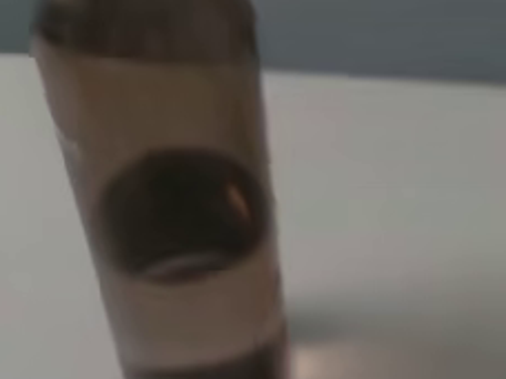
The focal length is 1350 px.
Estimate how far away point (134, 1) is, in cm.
36.1
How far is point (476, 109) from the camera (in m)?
0.578
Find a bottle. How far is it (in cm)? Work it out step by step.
Pixel: (143, 27)
Opposite edges: (58, 136), (263, 114)
Span in pixels = √((263 − 58)² + (136 − 114)²) = 206 px
Actual span ≈ 5.9 cm
Distance = focal length × actual span / span in pixels = 1350 × 5.9 / 206 = 38.7 cm
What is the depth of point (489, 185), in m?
0.549
